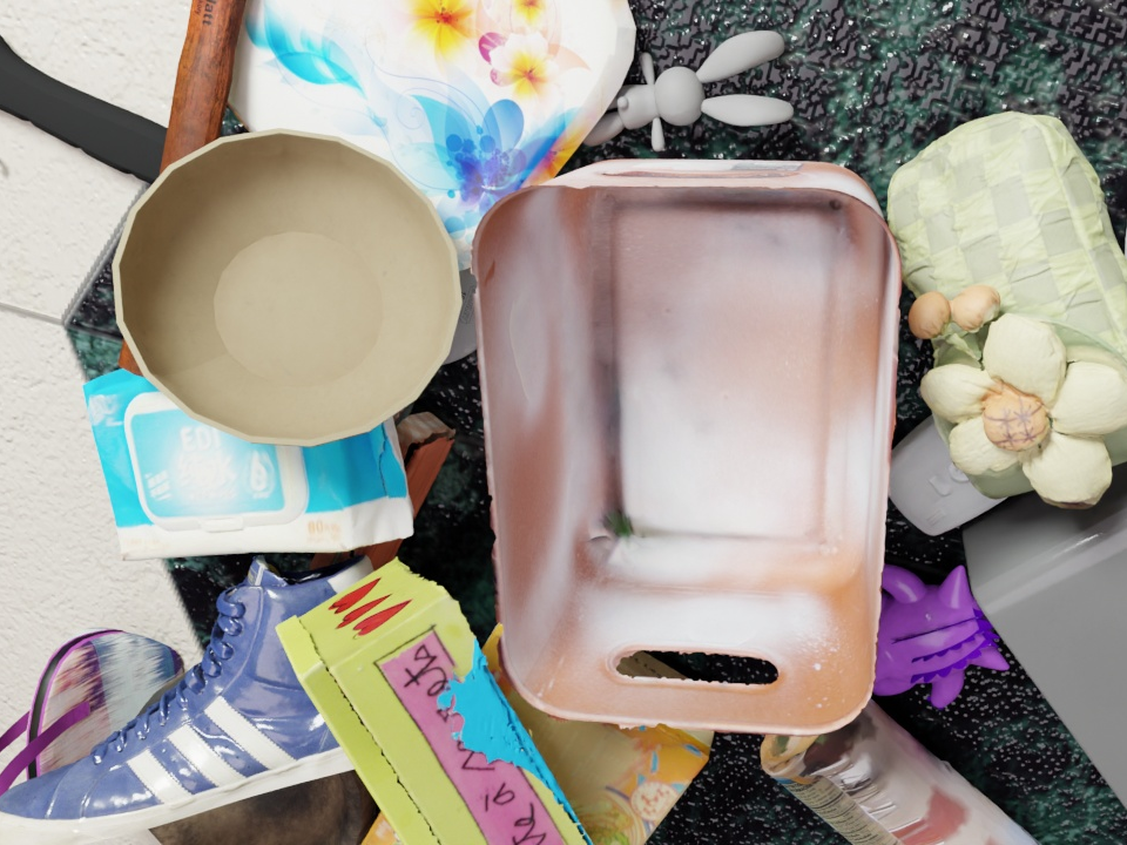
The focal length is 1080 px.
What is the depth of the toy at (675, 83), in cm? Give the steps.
Opposite edges: (583, 143), (788, 102)
Real size ≈ 10.6 cm
Apparent size = sqrt((788 - 583)^2 + (143 - 102)^2) = 209 px
Distance = focal length * real size / apparent size = 1080 * 10.6 / 209 = 54.8 cm
